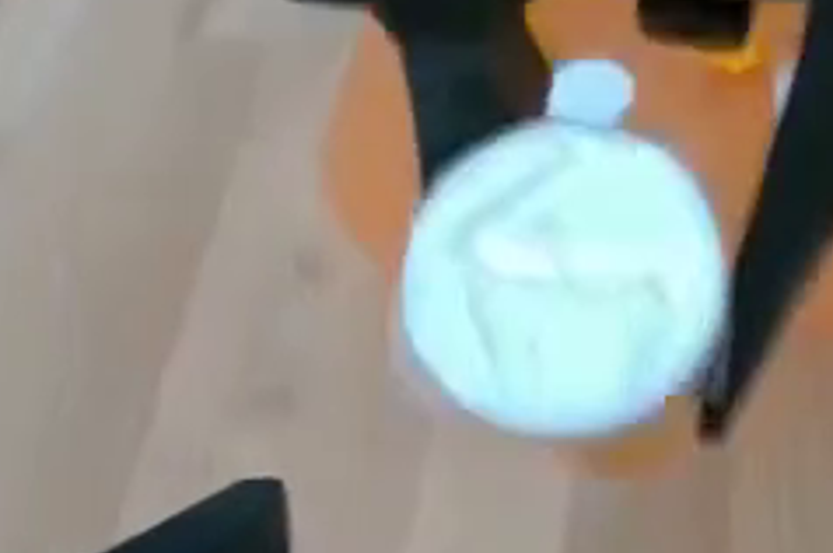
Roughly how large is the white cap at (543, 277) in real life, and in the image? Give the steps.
Real size: about 4.3 cm
Opposite edges: (408, 256), (723, 306)
Size in pixels = sqrt((723 - 408)^2 + (306 - 256)^2) = 319 px
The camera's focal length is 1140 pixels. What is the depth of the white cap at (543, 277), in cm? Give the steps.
Distance = focal length * real size / size in pixels = 1140 * 4.3 / 319 = 15.4 cm
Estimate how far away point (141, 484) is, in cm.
35.5
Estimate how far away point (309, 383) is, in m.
0.367
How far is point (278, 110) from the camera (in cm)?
43.1
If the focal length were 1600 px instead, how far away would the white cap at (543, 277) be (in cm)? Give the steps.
Distance = focal length * real size / size in pixels = 1600 * 4.3 / 319 = 21.6 cm
